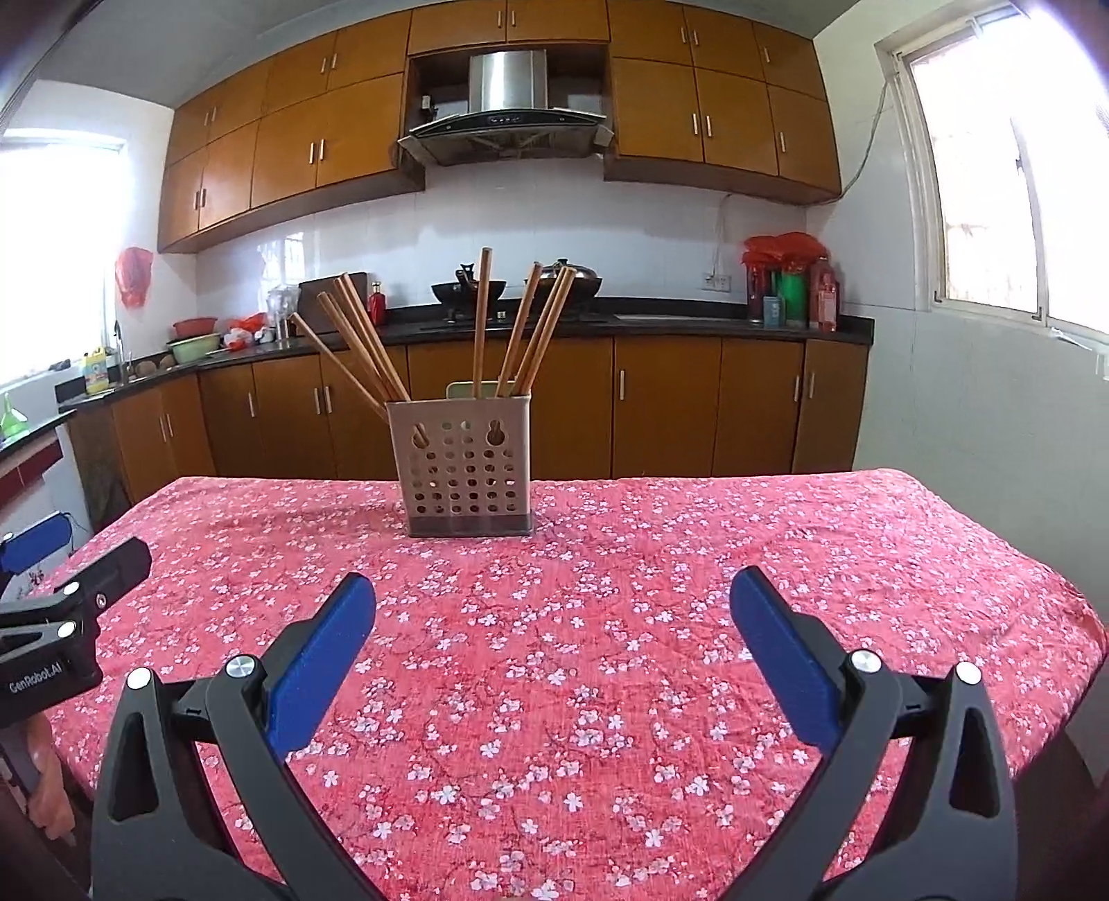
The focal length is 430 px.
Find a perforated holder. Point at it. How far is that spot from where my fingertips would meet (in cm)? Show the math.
Where the fingertips would meet: at (557, 568), depth ≈ 12.9 cm
Perforated holder: at (464, 455), depth ≈ 39.3 cm
Ahead = object depth - fingertip depth = 39.3 - 12.9 = 26.4 cm
Right of the fingertips ≈ -8.4 cm
Down from the fingertips ≈ -3.2 cm
Total distance = sqrt(ahead^2 + right^2 + down^2) = sqrt(26.4^2 + (-8.4)^2 + (-3.2)^2) = 27.9 cm
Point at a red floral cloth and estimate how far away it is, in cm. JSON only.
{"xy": [552, 717], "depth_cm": 21.8}
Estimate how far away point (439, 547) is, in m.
0.399
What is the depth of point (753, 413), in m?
1.584
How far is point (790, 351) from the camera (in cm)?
149.5
